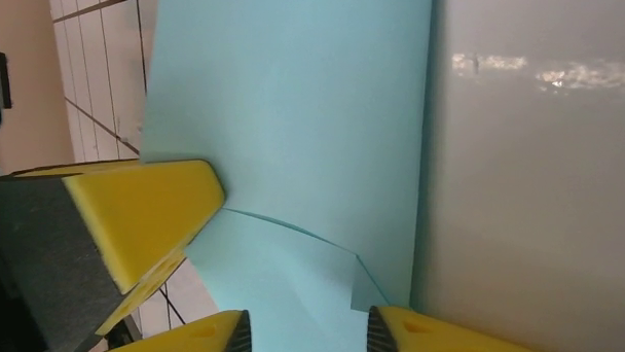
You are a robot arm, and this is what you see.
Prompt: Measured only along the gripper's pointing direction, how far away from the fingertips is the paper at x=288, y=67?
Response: 5 centimetres

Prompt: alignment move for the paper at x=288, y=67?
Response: left by 1 centimetre, up by 5 centimetres

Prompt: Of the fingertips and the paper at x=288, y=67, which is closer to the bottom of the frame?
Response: the fingertips

